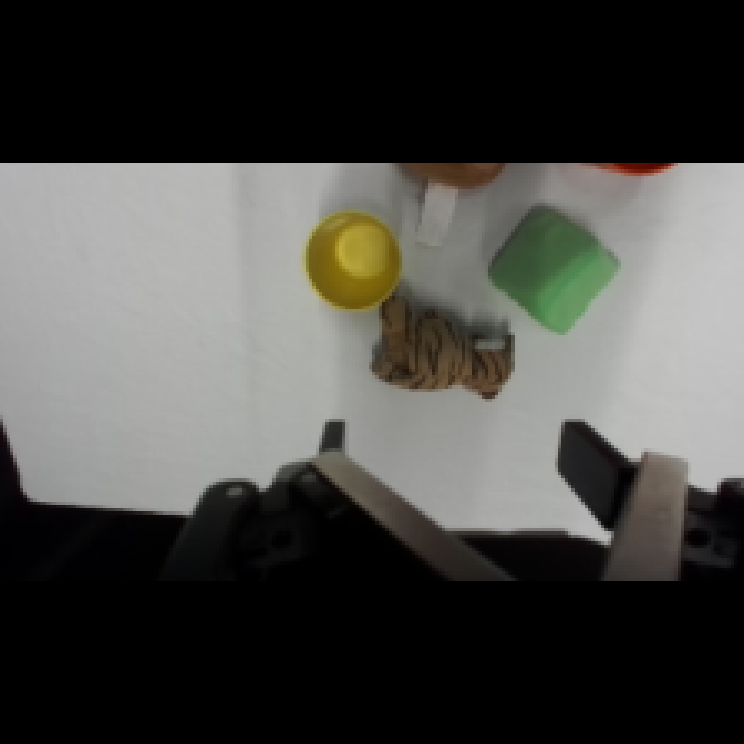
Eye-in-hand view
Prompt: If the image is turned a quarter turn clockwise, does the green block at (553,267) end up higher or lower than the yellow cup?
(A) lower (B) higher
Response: A

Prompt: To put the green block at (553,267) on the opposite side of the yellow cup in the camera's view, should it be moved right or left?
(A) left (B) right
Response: A

